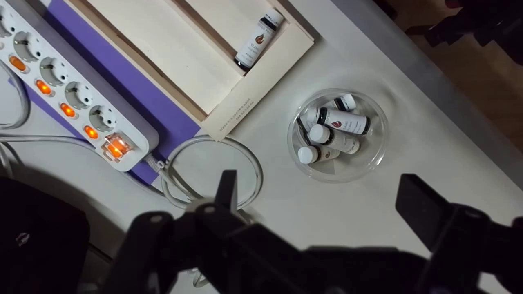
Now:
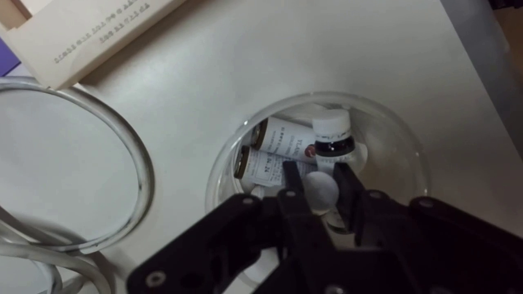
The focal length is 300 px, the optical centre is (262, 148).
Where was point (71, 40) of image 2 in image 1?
[225, 121]
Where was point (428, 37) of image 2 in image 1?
[389, 80]
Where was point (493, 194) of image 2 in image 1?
[450, 154]
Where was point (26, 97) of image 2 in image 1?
[203, 144]
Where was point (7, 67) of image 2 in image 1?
[194, 131]
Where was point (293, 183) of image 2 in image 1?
on the gripper
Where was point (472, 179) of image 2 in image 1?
[434, 147]
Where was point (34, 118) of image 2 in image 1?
[207, 152]
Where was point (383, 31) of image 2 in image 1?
[364, 82]
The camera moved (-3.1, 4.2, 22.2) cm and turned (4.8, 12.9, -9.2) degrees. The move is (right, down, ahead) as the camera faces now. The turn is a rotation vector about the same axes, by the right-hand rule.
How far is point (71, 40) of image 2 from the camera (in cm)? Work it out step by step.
Same point in image 1: (225, 121)
Lens distortion: small
Corrected for the turn = (225, 121) rotated by (-4.8, -12.9, 9.2) degrees = (157, 134)
Parallax in y = 134 - 40 = 94 px
Pixels from centre = 134 - 148 = -14 px
Depth = (focal length · move down - pixels from centre · move ahead) / parallax = (300 · 4.2 - (-14) · 22.2) / 94 = (1260 - (-310.8)) / 94 = 1570.8 / 94 = 16.7 cm
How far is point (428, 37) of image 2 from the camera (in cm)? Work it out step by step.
Same point in image 1: (389, 80)
Lens distortion: small
Corrected for the turn = (389, 80) rotated by (-4.8, -12.9, 9.2) degrees = (321, 124)
Parallax in x = 321 - 428 = -107 px
Pixels from centre = 321 - 262 = 59 px
Depth = (focal length · move right - pixels from centre · move ahead) / parallax = (300 · (-3.1) - 59 · 22.2) / (-107) = (-930 - 1309.8) / (-107) = -2239.8 / (-107) = 20.9 cm
